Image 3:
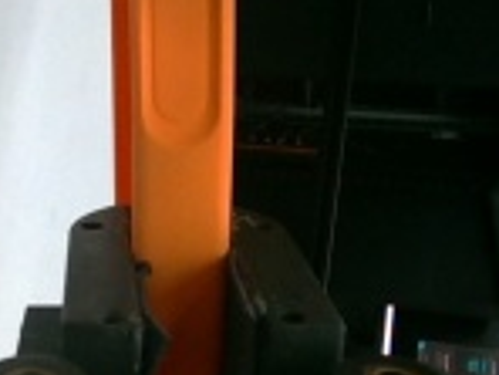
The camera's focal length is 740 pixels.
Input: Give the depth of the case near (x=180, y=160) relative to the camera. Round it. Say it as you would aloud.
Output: three inches
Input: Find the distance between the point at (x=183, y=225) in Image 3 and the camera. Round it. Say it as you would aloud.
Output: four inches
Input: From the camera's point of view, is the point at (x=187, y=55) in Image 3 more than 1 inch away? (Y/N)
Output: Y
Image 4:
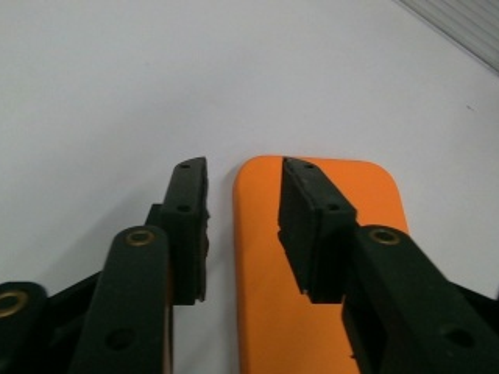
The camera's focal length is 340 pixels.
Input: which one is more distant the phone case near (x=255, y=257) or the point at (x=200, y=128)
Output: the point at (x=200, y=128)
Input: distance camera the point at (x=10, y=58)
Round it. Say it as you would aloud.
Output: six inches
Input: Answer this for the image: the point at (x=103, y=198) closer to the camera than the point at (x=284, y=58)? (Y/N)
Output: Y
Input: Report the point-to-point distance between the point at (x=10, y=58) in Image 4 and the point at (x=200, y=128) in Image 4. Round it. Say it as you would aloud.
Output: four inches
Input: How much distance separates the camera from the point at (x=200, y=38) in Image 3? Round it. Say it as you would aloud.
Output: three inches
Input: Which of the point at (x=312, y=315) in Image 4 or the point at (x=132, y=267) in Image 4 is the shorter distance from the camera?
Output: the point at (x=132, y=267) in Image 4
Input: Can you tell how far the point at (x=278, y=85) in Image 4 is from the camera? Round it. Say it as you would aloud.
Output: seven inches
